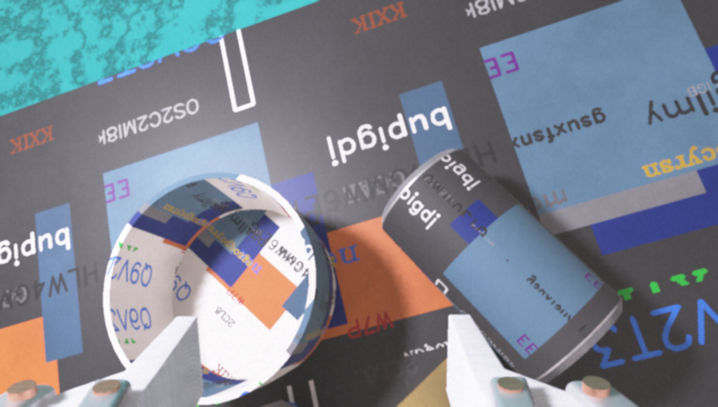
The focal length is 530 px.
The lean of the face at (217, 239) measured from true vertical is 90 deg.
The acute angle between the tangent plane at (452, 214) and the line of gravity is 87 deg.
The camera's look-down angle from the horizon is 72 deg.
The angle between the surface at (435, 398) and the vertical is 90 deg.
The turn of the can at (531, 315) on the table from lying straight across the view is 48 deg.
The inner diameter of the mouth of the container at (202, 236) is 120 millimetres.
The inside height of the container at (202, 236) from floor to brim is 58 millimetres.
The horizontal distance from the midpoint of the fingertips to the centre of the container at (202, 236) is 114 millimetres.
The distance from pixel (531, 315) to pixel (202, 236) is 222 millimetres.
